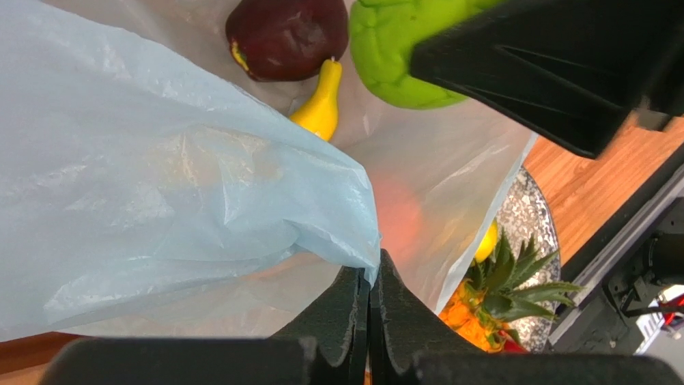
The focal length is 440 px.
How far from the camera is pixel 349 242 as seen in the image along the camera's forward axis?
12.1 centimetres

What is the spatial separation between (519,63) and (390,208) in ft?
0.550

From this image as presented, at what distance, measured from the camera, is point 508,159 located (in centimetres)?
28.1

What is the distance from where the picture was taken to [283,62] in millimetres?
316

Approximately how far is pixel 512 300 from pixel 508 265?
0.109 ft

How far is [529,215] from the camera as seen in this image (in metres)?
0.440

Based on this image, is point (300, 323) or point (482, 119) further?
point (482, 119)

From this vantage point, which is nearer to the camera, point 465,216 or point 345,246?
point 345,246

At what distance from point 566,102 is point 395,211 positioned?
161mm

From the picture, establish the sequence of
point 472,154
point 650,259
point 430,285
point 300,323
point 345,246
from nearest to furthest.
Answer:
point 300,323
point 345,246
point 430,285
point 472,154
point 650,259

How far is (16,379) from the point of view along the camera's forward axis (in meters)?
0.274

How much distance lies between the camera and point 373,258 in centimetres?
12.8

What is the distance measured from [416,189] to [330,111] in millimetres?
81

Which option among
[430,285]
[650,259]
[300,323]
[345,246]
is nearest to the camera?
[300,323]

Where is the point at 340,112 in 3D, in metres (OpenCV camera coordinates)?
(0.000, -0.065, 0.368)

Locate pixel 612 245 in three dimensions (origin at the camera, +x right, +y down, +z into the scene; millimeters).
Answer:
(326, 64, 508)

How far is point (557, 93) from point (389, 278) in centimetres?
9.5

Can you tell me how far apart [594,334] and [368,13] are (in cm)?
47.2

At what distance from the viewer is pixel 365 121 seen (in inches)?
14.37

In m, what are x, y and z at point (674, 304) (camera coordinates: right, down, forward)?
(0.429, 0.145, 0.536)

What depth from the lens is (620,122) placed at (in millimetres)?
143

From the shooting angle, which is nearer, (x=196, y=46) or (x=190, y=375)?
(x=190, y=375)

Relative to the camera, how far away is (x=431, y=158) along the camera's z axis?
314 mm
